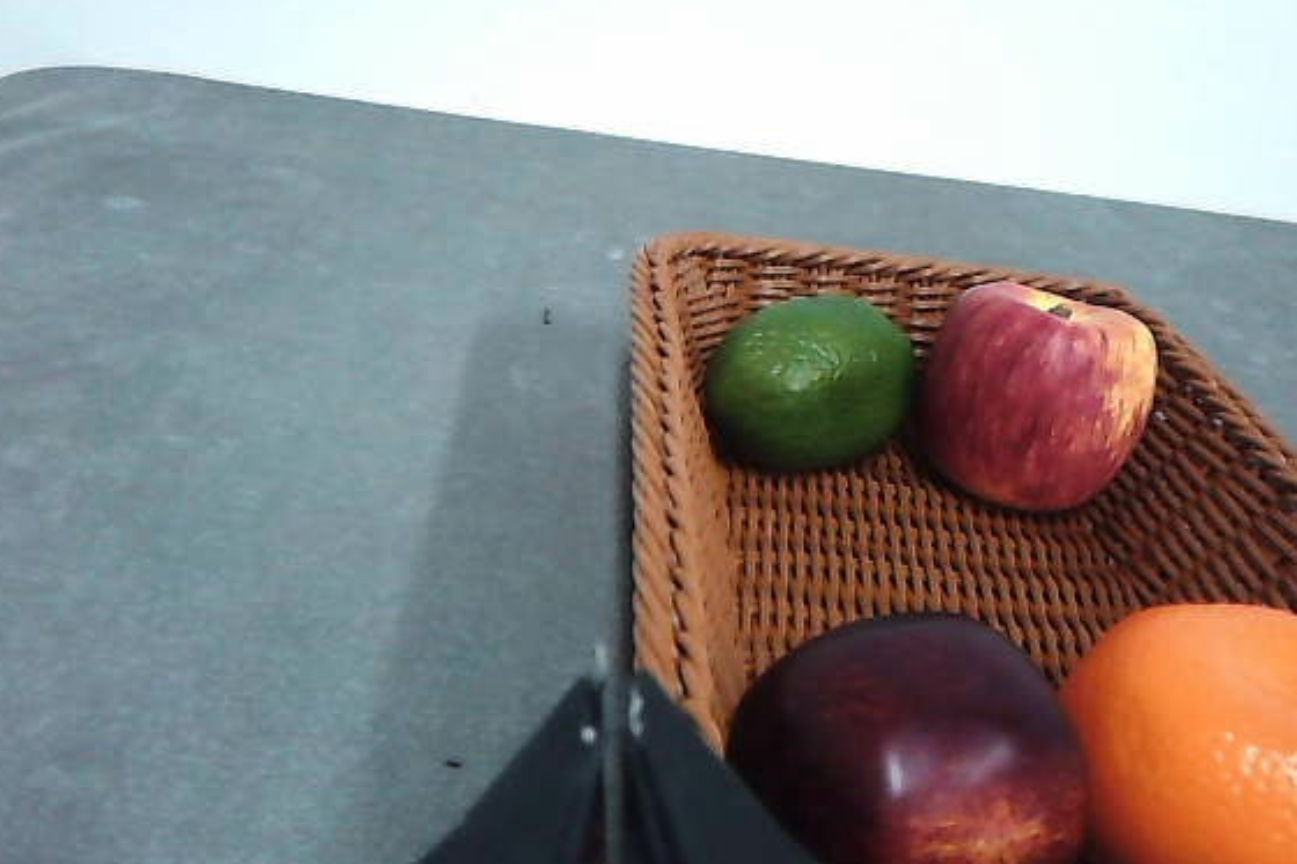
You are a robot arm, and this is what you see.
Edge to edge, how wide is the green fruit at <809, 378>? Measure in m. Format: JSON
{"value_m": 0.069}
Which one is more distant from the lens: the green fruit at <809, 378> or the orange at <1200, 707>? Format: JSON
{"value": "green fruit"}
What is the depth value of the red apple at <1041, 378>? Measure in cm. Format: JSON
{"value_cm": 32.4}
